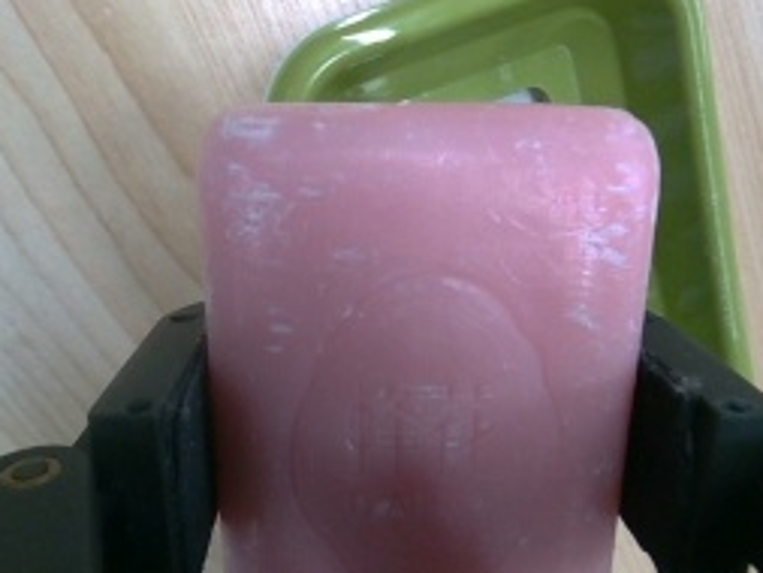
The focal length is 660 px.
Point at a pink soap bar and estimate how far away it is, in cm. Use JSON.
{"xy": [429, 230], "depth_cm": 7.2}
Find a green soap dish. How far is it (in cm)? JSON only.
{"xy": [580, 34], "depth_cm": 15.3}
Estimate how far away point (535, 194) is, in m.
0.071
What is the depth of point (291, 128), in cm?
7.1
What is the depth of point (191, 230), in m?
0.164
